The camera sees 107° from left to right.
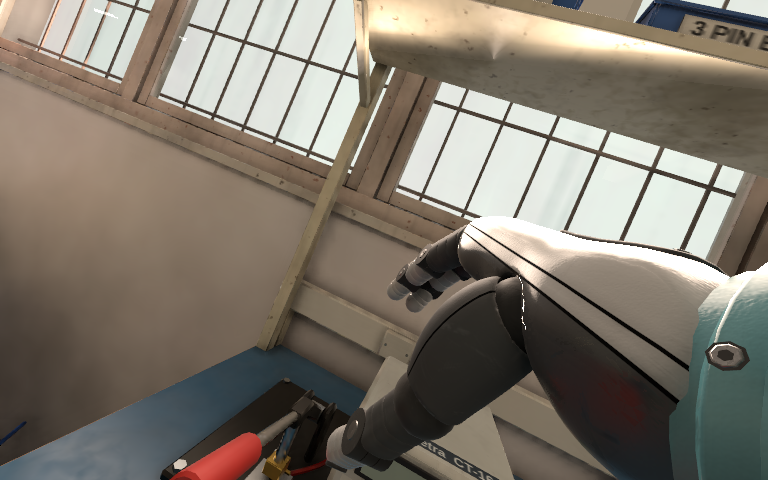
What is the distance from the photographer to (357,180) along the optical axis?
2.485 feet

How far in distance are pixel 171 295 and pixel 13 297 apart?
588 mm

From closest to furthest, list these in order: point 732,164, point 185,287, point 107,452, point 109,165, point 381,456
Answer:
point 381,456 < point 107,452 < point 732,164 < point 185,287 < point 109,165

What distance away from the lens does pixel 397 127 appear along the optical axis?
736 mm

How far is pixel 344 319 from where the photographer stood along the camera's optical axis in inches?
25.88

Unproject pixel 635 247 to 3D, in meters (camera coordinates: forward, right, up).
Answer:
(0.067, 0.058, -0.002)

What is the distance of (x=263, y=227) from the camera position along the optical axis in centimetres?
75.6

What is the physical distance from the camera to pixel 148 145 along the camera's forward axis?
0.844m

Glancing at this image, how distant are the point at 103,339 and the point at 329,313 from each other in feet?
2.334

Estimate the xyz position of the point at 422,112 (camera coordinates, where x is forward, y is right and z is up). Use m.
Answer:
(0.737, 0.099, 0.327)

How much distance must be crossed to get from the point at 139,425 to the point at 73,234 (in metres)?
0.846

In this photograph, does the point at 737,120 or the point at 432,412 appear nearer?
the point at 432,412

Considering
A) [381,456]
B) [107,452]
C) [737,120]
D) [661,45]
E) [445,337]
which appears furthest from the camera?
[737,120]

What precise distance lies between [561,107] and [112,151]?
1.198m

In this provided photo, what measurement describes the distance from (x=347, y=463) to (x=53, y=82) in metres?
1.520

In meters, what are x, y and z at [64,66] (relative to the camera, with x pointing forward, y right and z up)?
(0.983, -1.092, 0.593)

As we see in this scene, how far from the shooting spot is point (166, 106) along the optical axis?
2.922ft

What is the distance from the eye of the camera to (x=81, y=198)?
87.9 cm

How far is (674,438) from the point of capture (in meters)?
0.042

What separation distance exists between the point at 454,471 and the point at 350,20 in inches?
84.49

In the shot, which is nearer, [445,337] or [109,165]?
[445,337]

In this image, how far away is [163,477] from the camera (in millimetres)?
319

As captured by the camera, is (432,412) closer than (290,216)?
Yes
